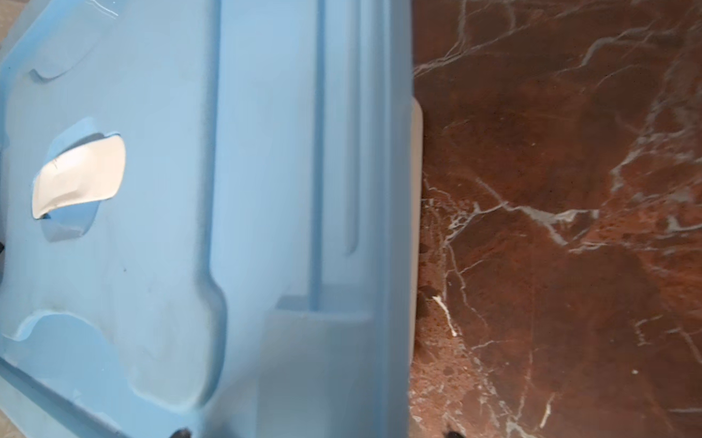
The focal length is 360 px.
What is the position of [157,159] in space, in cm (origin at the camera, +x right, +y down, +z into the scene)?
(-7.1, -2.0, 12.6)

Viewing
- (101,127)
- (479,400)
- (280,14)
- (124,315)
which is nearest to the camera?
(280,14)

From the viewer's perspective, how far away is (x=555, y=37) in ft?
0.746

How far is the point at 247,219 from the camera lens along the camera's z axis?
0.317ft

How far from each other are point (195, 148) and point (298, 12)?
0.050m

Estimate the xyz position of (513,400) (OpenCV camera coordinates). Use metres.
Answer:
(0.095, 0.101, 0.221)

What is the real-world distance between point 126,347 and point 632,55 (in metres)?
0.271

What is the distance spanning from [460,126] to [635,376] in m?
0.159

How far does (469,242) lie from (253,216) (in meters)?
0.180

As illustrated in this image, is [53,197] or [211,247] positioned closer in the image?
[211,247]

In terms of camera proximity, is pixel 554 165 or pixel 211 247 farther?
pixel 554 165

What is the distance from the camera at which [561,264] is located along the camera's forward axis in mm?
215

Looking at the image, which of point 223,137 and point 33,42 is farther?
point 33,42

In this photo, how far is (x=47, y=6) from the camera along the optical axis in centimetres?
20.2

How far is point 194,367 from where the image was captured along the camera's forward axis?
10.3 centimetres

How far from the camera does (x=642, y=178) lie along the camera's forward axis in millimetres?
201

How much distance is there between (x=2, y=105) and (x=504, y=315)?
1.252 feet

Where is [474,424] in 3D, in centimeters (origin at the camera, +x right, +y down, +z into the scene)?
(7.6, 12.2, 23.1)

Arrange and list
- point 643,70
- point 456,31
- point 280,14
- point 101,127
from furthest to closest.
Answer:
point 456,31 > point 643,70 > point 101,127 > point 280,14

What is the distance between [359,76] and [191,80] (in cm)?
6.7

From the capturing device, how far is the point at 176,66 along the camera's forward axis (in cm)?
12.3

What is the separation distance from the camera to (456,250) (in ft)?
0.808

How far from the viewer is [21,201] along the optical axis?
220mm
